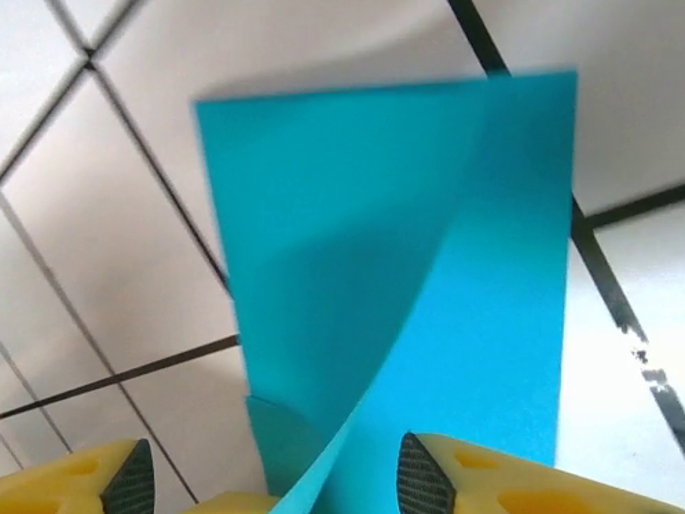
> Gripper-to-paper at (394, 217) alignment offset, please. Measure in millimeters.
right by 29 mm and up by 25 mm
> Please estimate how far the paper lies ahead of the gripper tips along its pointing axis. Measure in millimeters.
roughly 53 mm
